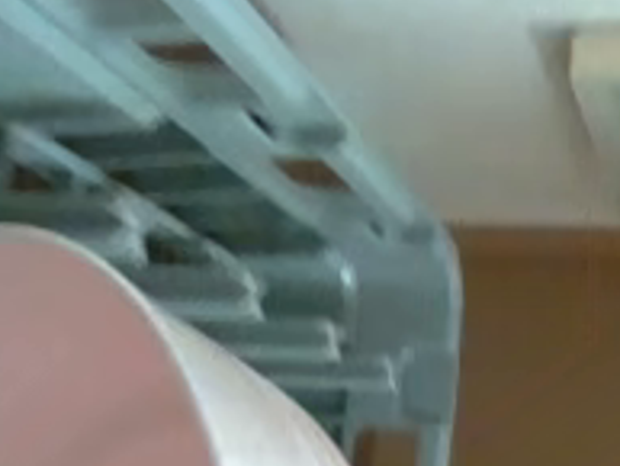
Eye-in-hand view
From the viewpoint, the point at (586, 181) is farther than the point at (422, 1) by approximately 140 millimeters.
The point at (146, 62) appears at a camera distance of 278 millimeters.
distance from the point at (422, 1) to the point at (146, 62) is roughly 152 millimeters
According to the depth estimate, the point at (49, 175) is 330 millimeters from the camera.
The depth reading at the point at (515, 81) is 445 millimeters.
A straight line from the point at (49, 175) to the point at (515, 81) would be 208 millimeters long.
